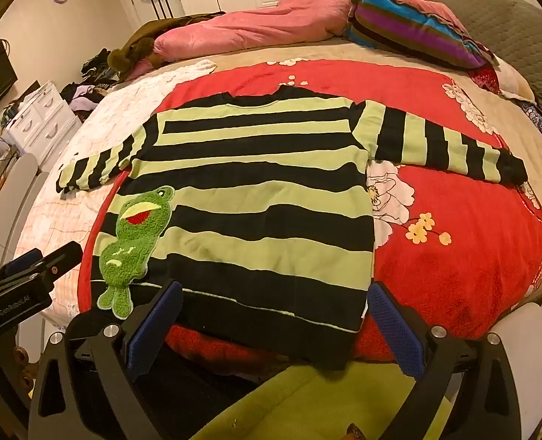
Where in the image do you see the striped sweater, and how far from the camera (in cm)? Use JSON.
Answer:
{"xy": [255, 197], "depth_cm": 29.8}

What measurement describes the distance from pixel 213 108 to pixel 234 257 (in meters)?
0.359

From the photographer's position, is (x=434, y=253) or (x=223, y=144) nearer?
(x=434, y=253)

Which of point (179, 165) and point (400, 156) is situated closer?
point (400, 156)

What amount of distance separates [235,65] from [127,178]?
0.541m

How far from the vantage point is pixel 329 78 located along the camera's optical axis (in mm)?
460

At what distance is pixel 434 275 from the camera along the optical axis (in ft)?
0.653

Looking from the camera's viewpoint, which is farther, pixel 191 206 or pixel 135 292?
pixel 191 206

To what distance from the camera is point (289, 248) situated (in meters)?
0.240

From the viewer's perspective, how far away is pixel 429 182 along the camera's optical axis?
0.267 meters

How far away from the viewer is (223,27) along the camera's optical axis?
0.672 metres

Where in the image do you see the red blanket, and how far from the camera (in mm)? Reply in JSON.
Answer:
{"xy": [463, 235], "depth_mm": 212}

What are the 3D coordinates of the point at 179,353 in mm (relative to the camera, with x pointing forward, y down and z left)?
(243, 173, 120)

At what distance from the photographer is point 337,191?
277 millimetres

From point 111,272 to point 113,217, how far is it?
12.3 cm

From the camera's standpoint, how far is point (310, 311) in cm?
20.5

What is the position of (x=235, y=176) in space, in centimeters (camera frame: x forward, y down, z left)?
(32.1, -6.3, 5.1)

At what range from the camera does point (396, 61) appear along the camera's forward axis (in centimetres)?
53.5

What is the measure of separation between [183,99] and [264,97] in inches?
8.57
